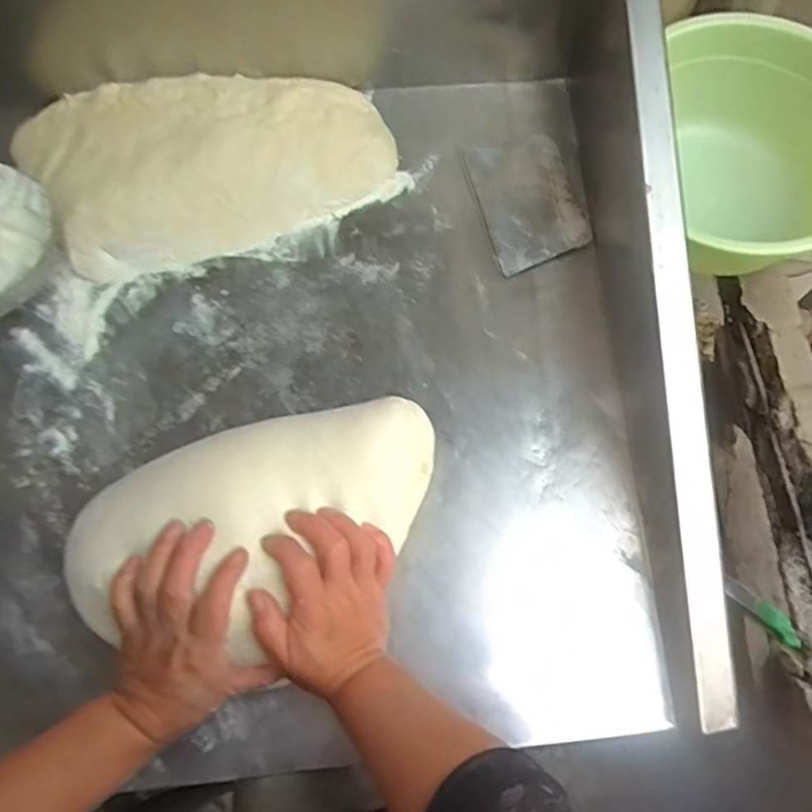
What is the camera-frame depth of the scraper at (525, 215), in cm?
70.1
